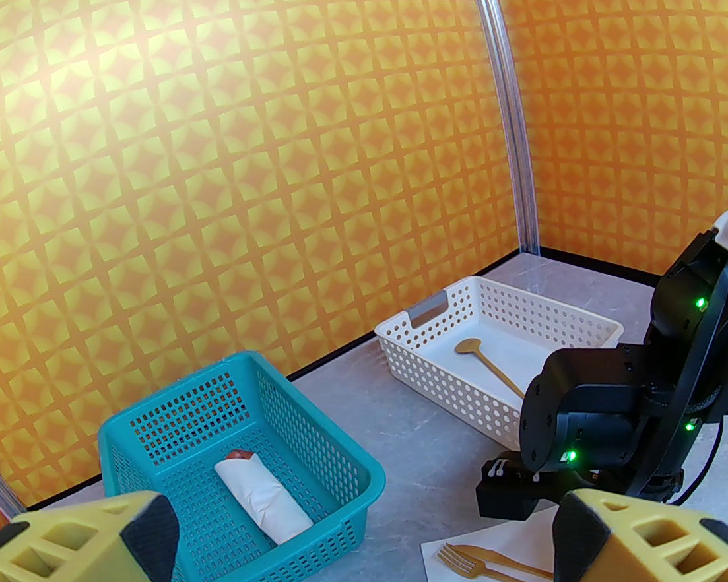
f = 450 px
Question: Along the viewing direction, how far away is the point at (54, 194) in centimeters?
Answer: 47.3

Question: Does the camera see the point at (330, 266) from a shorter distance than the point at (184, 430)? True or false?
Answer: False.

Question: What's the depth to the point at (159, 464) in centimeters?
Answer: 55.0

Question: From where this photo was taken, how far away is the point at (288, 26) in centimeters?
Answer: 59.8

